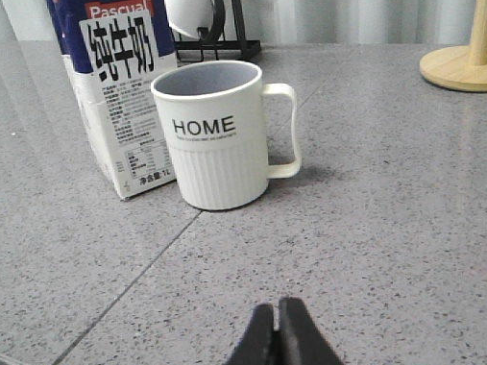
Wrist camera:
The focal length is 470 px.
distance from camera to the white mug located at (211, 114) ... 32.8cm
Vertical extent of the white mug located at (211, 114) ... 9.7cm
